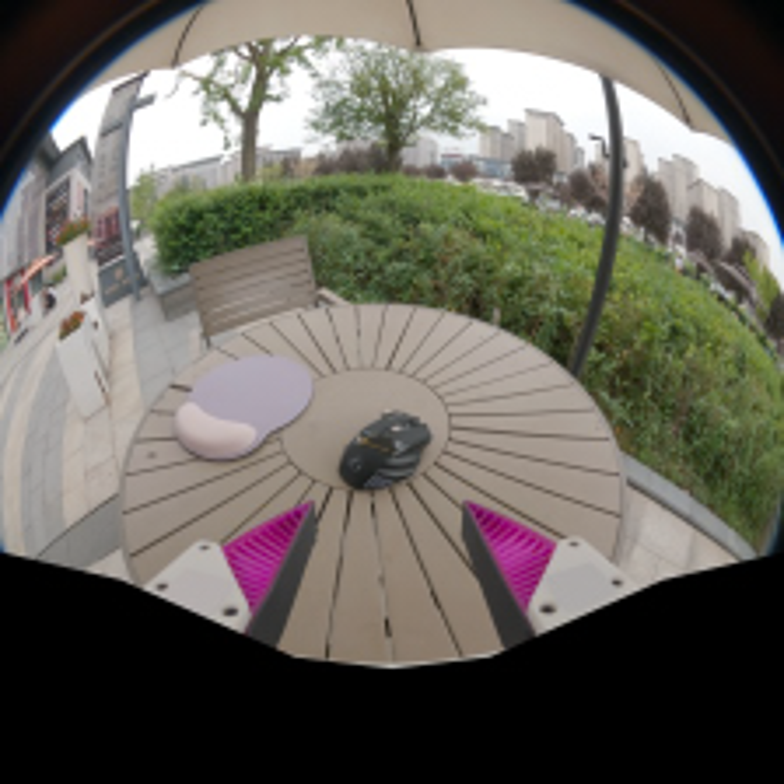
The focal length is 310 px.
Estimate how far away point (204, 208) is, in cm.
231.2
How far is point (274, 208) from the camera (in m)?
2.894
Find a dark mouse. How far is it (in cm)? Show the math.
Position in the image: (386, 453)
Edges: (356, 438), (415, 467)
Apparent span = √((415 − 356)² + (467 − 438)²) = 66 px
Real span ≈ 8.0 cm
Distance = focal length × real span / apparent span = 310 × 8.0 / 66 = 37.6 cm
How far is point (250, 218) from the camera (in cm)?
275.8
